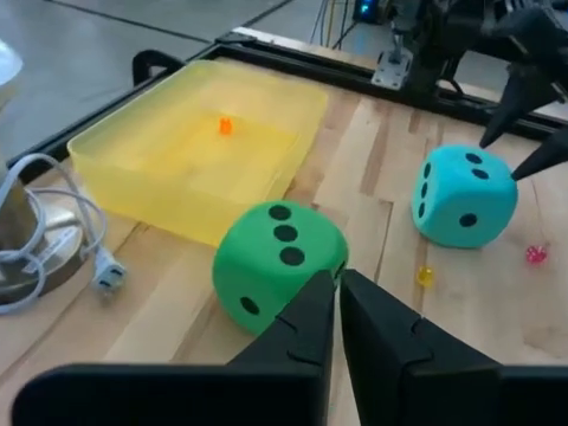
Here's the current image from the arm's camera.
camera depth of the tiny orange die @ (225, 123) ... 501 millimeters
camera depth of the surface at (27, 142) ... 1926 millimeters
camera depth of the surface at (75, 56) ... 2700 millimeters
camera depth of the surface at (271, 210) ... 282 millimeters
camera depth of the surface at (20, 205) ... 286 millimeters
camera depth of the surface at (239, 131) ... 509 millimeters
